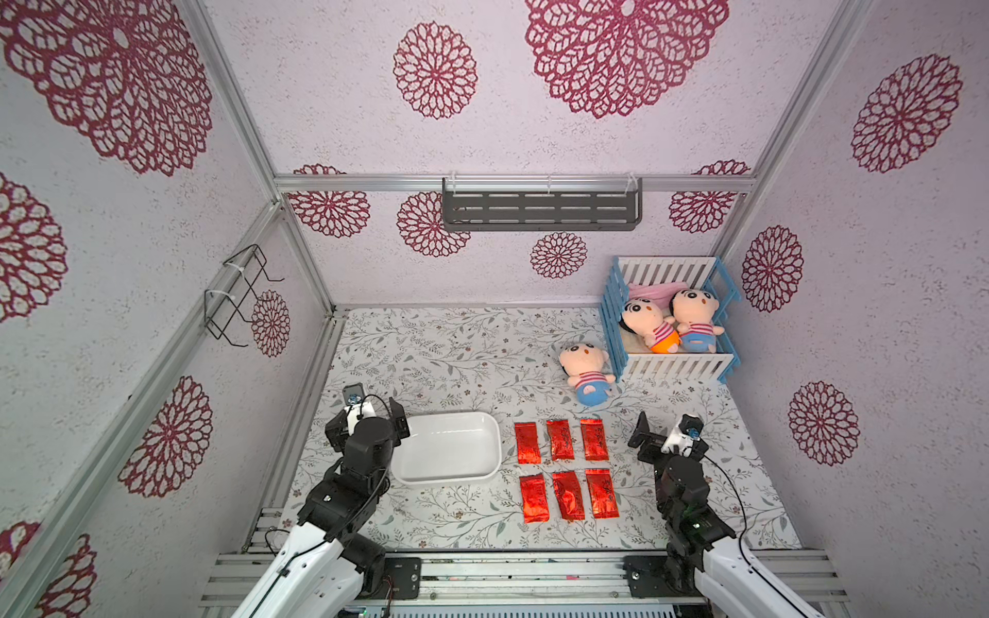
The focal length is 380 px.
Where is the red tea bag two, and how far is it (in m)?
(559, 432), 0.937 m
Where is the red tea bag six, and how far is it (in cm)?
(605, 504), 84.5 cm
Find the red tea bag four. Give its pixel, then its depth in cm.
(570, 498), 84.7 cm
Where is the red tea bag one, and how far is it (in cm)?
(527, 441), 93.8 cm
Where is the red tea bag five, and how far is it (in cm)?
(534, 496), 84.8 cm
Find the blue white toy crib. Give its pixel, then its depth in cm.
(663, 319), 104.6 cm
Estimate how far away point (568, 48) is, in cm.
75.5
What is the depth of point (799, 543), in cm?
79.6
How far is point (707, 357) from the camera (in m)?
0.994
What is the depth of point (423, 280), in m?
1.211
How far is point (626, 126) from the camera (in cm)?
87.4
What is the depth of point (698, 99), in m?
0.833
